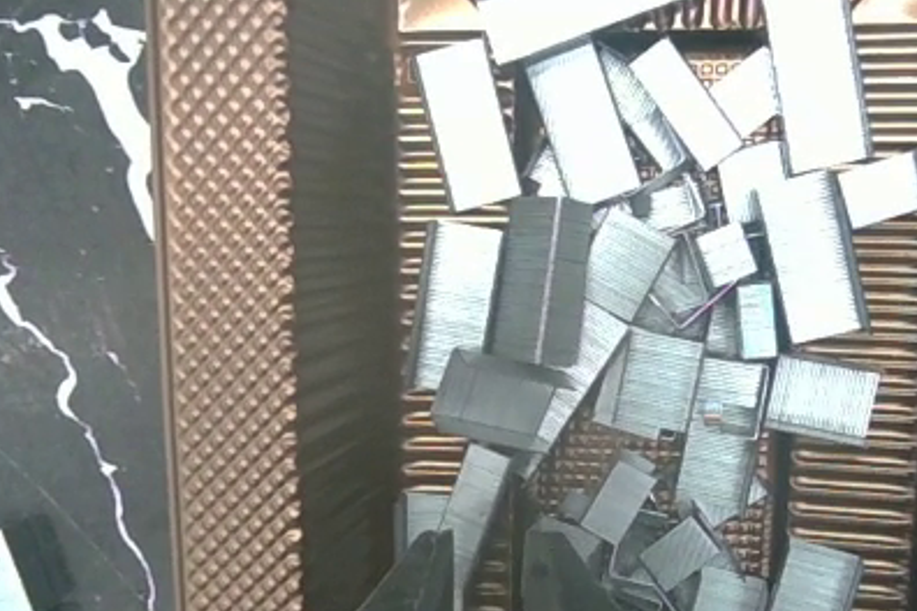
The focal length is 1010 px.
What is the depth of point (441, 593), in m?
0.12
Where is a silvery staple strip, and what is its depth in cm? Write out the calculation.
Pixel: (455, 72)
Edges: (446, 44), (488, 201)
Apparent size = sqrt((488 - 446)^2 + (201 - 44)^2) = 163 px
Actual size: about 2.7 cm
Depth = focal length * actual size / apparent size = 1010 * 2.7 / 163 = 16.7 cm
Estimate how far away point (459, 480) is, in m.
0.17
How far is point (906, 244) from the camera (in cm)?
16.1
